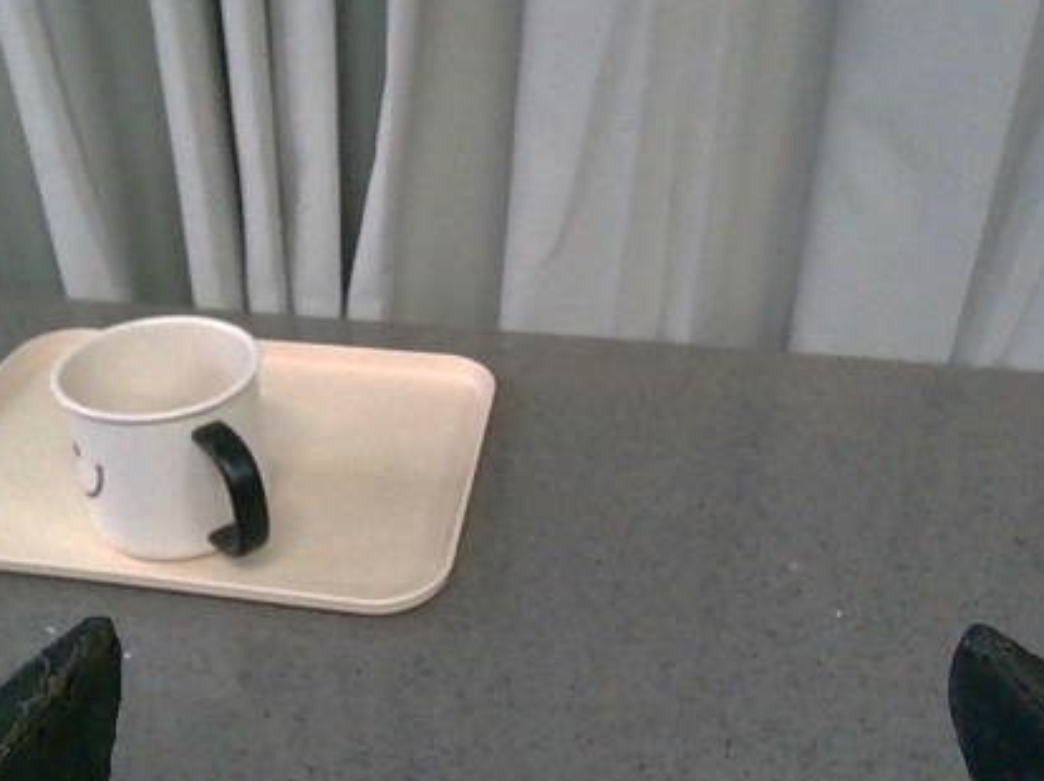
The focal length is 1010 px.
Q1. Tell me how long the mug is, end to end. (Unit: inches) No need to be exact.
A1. 5 in.

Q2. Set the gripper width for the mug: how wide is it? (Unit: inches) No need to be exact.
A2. 3 in.

